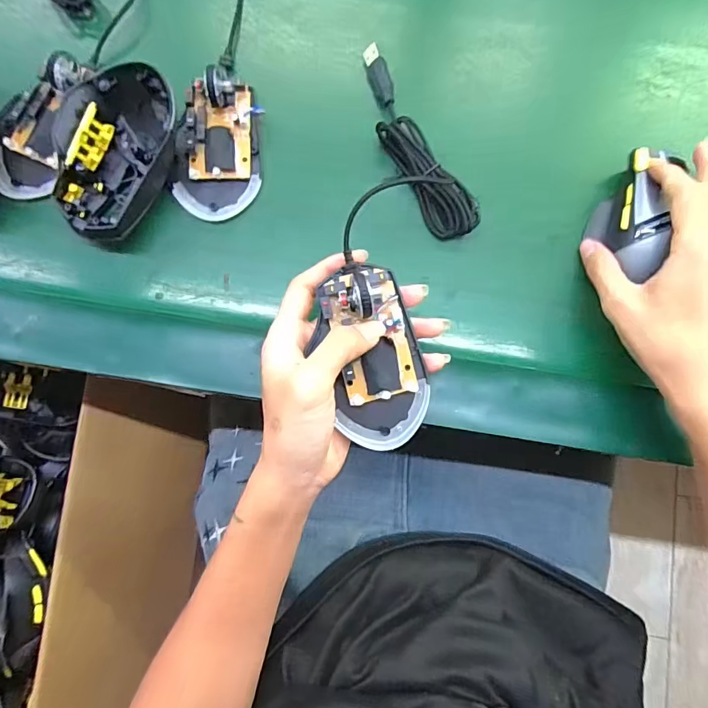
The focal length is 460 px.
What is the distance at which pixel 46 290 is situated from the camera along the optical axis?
0.329m

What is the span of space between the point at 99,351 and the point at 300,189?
18.6cm

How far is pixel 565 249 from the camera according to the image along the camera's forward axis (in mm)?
350

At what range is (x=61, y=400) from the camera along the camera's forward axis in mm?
482

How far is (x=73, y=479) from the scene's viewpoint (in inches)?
17.25

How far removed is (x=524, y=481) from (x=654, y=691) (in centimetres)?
94.2

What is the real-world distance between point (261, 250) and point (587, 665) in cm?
38.1

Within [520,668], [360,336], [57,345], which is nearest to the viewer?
[360,336]

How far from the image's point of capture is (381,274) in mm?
277

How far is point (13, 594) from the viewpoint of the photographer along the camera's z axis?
1.349 feet

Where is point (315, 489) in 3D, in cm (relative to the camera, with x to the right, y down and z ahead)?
(-2.4, 8.5, 28.7)

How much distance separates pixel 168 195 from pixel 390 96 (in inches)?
7.19

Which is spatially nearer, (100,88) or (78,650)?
(100,88)

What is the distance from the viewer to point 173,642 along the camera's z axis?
282mm

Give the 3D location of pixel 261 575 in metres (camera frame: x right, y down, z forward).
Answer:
(-0.057, 0.137, 0.283)

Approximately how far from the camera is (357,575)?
324 millimetres

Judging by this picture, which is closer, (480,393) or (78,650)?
(480,393)

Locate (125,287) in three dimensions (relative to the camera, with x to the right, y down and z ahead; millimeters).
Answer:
(-165, -48, 331)

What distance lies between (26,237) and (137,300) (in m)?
0.096

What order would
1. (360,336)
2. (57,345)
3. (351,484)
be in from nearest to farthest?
(360,336) → (57,345) → (351,484)

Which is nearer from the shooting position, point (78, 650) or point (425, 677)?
point (425, 677)

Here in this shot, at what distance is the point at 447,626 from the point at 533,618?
0.075 meters

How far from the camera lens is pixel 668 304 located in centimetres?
27.5
